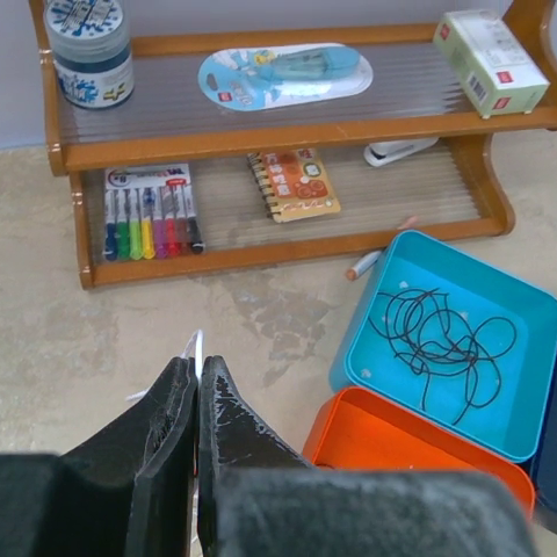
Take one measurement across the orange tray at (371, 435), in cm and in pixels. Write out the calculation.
Actual size: about 18.1 cm
Opposite edges: (316, 421), (522, 471)
Size in pixels = sqrt((522 - 316)^2 + (471 - 421)^2) = 212 px
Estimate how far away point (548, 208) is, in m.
0.632
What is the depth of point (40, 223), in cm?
55.5
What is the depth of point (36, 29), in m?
0.399
